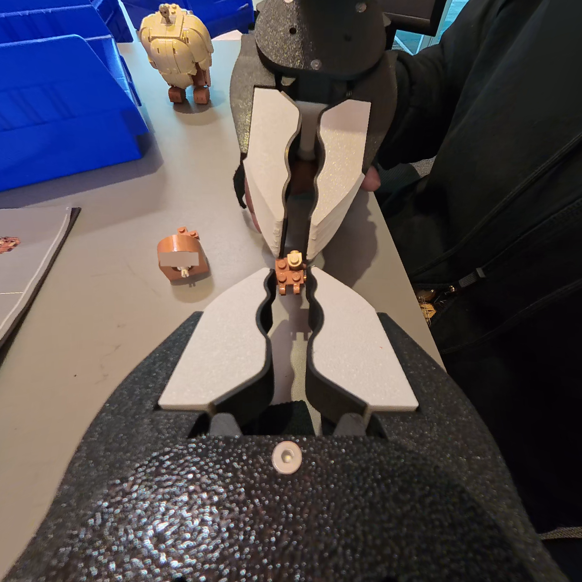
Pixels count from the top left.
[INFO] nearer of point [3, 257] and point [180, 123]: Point [3, 257]
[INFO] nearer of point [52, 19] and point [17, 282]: Point [17, 282]
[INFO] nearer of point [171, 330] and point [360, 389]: Point [360, 389]
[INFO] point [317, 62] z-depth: 0.133 m
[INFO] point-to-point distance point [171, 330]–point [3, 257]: 0.165 m
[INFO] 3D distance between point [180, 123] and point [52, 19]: 0.178 m
